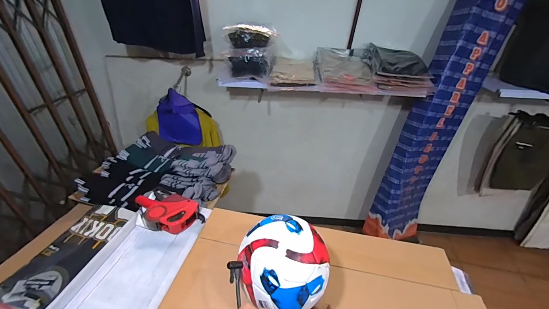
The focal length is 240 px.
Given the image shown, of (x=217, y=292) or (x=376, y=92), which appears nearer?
(x=217, y=292)

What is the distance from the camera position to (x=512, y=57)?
1.368m

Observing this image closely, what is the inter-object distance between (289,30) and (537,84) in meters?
1.440

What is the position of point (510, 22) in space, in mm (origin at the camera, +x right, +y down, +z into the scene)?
(1208, -672, 1213)

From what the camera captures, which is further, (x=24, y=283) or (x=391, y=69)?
(x=391, y=69)

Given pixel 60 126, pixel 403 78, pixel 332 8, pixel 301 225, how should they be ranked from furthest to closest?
pixel 60 126 > pixel 332 8 > pixel 403 78 > pixel 301 225

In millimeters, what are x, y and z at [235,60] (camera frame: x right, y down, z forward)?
(-211, -512, 1299)

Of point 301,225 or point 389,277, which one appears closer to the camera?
point 301,225

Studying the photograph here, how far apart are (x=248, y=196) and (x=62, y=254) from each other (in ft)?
4.244

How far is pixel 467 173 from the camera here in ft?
5.602

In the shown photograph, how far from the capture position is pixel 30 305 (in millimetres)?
652

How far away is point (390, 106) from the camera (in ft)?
5.268

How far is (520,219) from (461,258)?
51.6 centimetres

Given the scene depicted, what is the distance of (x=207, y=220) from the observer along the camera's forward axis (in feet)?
2.585

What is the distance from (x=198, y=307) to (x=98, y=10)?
1778 millimetres

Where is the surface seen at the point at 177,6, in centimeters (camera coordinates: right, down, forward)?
(-49.0, -74.8, 119.9)

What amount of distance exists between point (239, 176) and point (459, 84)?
155.1 centimetres

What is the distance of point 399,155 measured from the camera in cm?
146.1

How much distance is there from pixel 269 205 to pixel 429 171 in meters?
1.193

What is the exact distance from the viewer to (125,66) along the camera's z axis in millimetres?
1640

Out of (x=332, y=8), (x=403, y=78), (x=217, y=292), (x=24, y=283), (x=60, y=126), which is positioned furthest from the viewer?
(x=60, y=126)

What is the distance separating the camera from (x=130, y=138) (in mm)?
1906

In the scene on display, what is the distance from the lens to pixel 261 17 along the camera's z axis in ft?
4.969
